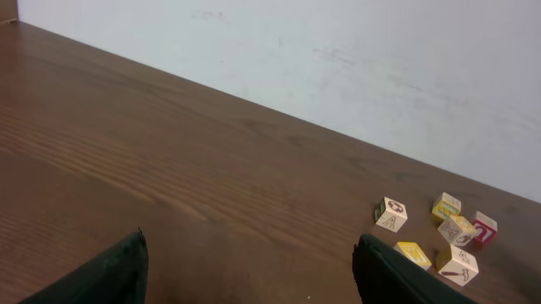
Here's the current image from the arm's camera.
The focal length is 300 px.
For the fingertips to be even with the lettered block located at (456, 266), the arm must advance 0.174 m.
The lettered block located at (456, 266) is positioned to the gripper's right.
